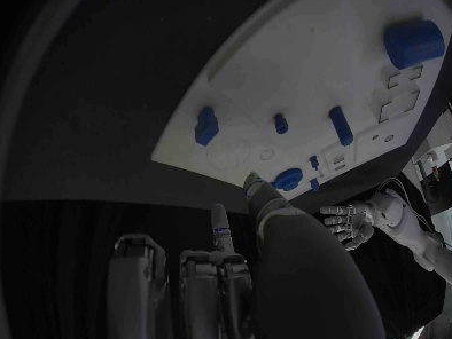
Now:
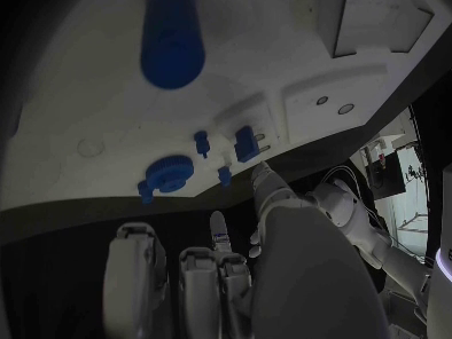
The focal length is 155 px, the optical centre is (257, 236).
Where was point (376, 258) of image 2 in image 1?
[428, 259]
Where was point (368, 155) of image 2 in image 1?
[422, 169]
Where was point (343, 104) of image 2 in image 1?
[387, 136]
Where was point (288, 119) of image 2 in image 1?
[357, 148]
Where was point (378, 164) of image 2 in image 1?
[431, 177]
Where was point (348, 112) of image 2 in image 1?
[391, 139]
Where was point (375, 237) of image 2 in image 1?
[426, 239]
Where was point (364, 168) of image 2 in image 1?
[419, 183]
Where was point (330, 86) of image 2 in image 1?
[379, 129]
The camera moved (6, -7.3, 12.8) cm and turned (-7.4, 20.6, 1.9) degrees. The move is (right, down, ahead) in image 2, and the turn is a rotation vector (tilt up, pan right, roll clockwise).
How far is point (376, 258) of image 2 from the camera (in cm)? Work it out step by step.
Same point in image 1: (428, 259)
Lens distortion: too large to triangulate
Depth ~ 46.3 cm
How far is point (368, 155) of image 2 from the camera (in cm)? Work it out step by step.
Same point in image 1: (422, 169)
Lens distortion: too large to triangulate
Depth ~ 128.1 cm
